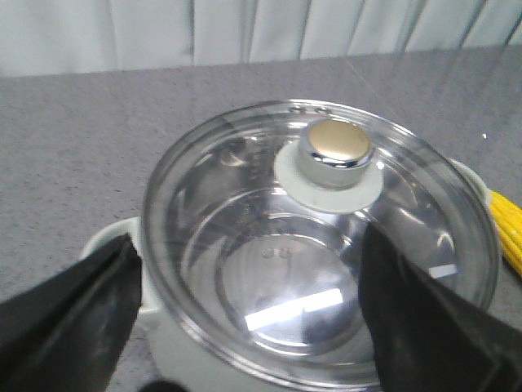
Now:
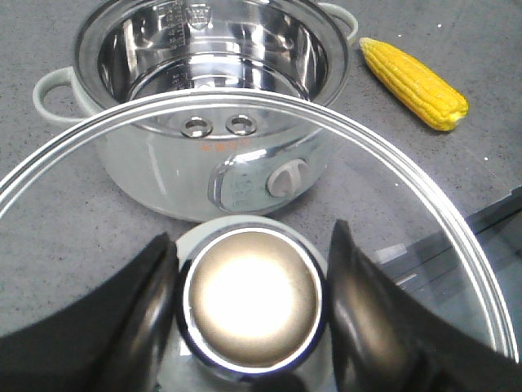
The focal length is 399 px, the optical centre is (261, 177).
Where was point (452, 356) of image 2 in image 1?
on the gripper
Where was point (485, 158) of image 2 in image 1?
out of view
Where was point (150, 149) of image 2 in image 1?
[219, 369]
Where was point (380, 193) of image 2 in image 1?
out of view
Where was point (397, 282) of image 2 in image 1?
out of view
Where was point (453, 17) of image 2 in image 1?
out of view
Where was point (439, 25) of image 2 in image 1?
out of view
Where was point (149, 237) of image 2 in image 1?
out of view
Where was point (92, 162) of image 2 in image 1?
hidden
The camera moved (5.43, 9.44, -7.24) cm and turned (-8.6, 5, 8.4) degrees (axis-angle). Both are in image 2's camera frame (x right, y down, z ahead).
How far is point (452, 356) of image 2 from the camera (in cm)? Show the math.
Match in image 1: it moves with the camera, so can't triangulate
Estimated depth ~ 6.7 cm
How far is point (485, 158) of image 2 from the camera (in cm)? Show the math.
Match in image 1: out of view, so can't triangulate
Estimated depth ~ 47.3 cm
